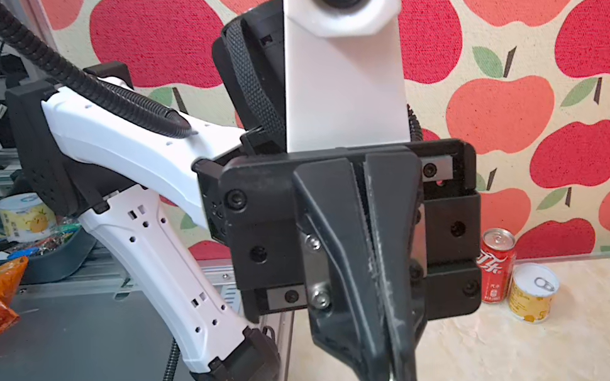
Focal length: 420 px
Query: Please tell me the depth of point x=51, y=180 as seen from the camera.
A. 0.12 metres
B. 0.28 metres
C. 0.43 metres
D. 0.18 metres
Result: C. 0.43 metres
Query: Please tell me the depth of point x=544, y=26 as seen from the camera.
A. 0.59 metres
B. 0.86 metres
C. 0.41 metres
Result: A. 0.59 metres
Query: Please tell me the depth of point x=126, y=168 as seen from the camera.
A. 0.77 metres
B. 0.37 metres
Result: B. 0.37 metres
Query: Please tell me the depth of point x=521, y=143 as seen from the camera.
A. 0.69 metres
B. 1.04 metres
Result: A. 0.69 metres
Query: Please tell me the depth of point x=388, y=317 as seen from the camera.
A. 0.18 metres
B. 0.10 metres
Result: B. 0.10 metres
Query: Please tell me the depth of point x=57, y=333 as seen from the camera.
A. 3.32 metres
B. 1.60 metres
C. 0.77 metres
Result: C. 0.77 metres
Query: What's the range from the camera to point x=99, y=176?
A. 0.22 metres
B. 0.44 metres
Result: B. 0.44 metres
